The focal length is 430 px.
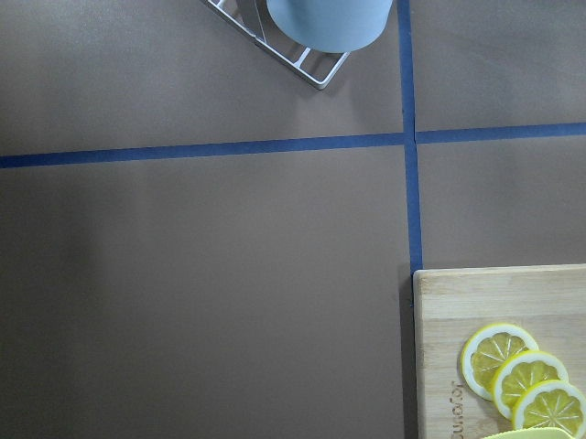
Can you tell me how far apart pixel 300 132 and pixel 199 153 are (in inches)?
3.32

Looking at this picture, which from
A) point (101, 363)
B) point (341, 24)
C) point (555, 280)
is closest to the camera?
point (341, 24)

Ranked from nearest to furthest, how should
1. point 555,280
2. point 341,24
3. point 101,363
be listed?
point 341,24, point 555,280, point 101,363

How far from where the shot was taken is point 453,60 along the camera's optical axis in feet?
1.112

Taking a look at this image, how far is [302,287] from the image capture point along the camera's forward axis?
13.50 inches

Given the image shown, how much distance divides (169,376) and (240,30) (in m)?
0.287

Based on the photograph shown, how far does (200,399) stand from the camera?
34.6cm

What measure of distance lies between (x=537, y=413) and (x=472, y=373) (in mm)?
54

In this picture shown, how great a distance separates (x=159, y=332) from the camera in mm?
347

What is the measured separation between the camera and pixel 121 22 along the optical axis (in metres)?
0.350

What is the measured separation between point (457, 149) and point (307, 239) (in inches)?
5.48

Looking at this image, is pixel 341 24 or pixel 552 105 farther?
pixel 552 105

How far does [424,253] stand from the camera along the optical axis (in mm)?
339

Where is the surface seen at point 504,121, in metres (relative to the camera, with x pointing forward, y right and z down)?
(0.337, 0.168, -0.080)

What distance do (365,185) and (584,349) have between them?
0.678 ft

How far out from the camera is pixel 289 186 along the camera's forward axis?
34.4 cm

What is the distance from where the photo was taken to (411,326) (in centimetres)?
33.9

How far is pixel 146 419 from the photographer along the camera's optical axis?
347 millimetres

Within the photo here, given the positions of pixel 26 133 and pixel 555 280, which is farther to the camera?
pixel 26 133

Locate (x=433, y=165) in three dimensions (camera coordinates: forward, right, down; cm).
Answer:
(33.9, 11.2, -4.5)

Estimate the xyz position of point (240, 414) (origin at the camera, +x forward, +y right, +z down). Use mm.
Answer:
(344, -43, 156)

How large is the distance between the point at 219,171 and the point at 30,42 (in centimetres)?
19.2
